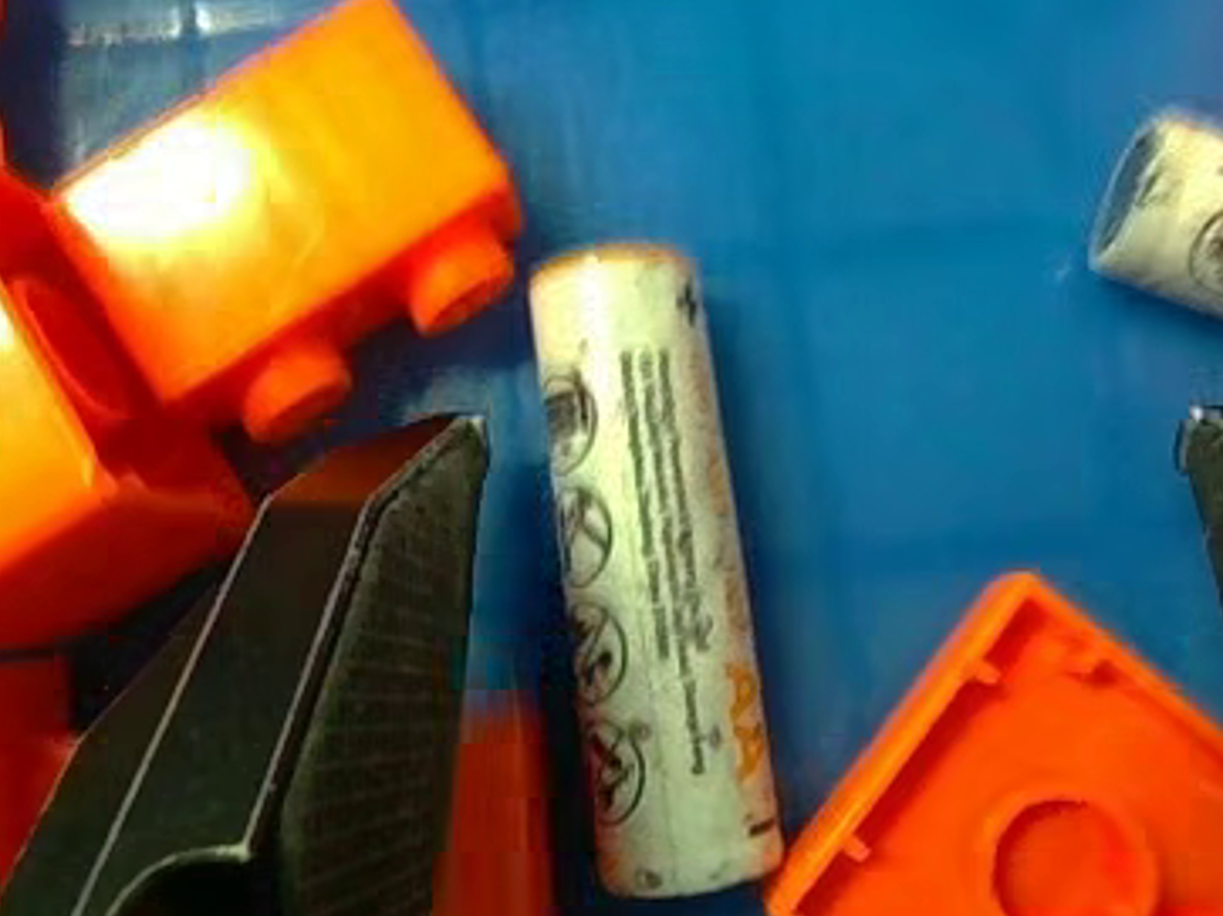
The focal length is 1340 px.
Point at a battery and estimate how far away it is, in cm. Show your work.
Location: (657, 569)
Edge pixels: (609, 245), (696, 895)
Size in pixels = √((696 - 609)² + (895 - 245)²) = 656 px
Real size ≈ 5.0 cm
Depth = focal length × real size / size in pixels = 1340 × 5.0 / 656 = 10.2 cm
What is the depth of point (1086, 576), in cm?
11.3
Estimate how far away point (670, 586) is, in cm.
10.3
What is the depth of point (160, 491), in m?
0.093
